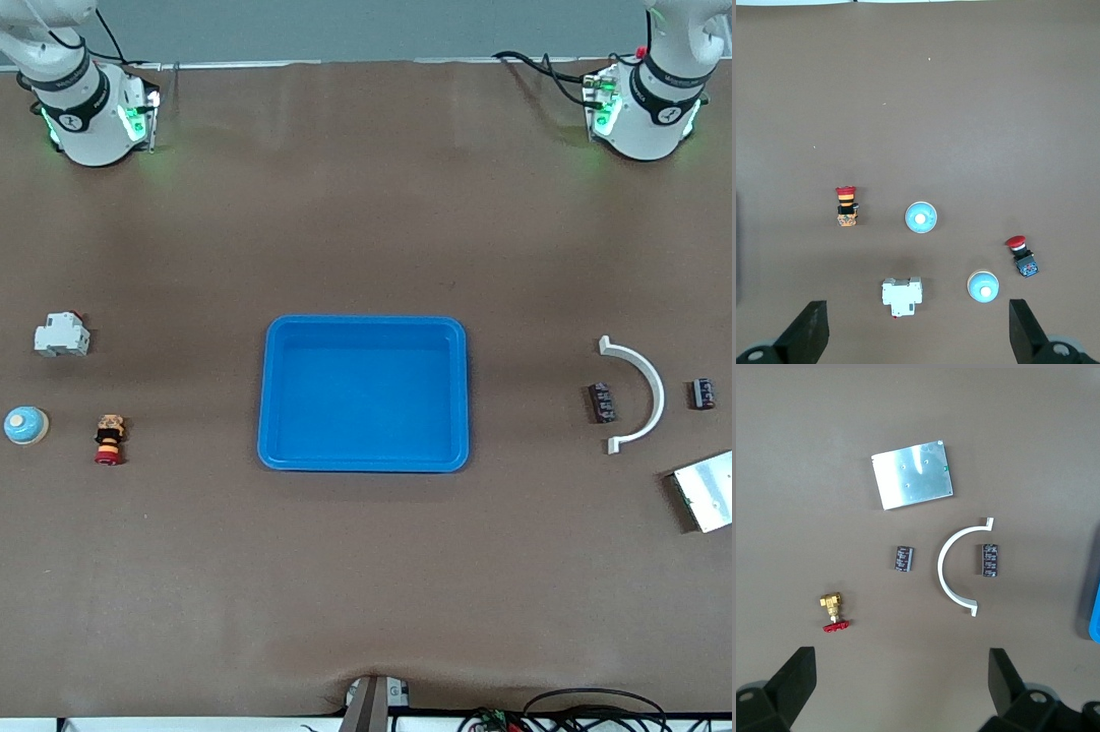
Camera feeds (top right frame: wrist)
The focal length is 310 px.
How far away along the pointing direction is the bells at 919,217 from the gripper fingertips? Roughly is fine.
428 mm

